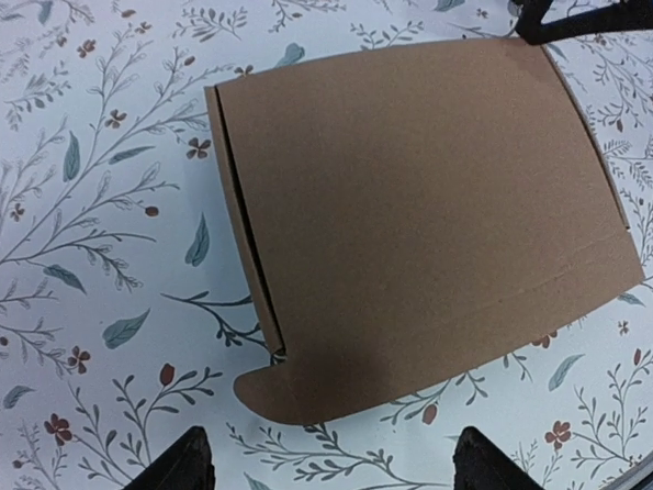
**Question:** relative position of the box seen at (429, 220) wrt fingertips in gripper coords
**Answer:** Right: 4.0 cm, up: 3.6 cm, forward: 8.5 cm

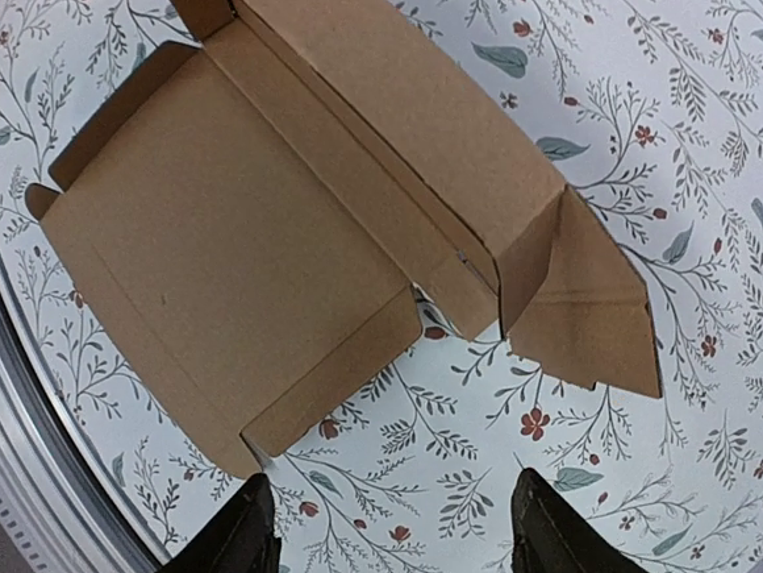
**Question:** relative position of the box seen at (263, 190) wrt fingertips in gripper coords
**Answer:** Left: 6.7 cm, up: 2.5 cm, forward: 16.7 cm

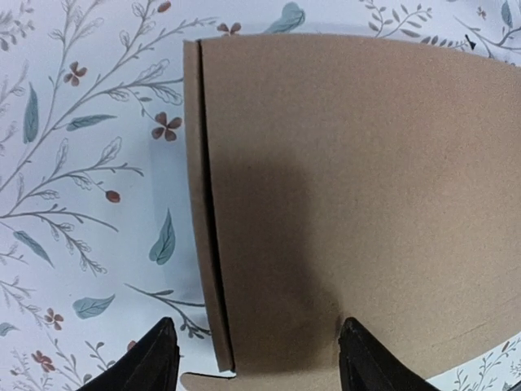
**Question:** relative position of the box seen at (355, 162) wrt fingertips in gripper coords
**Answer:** Right: 3.5 cm, up: 5.5 cm, forward: 3.1 cm

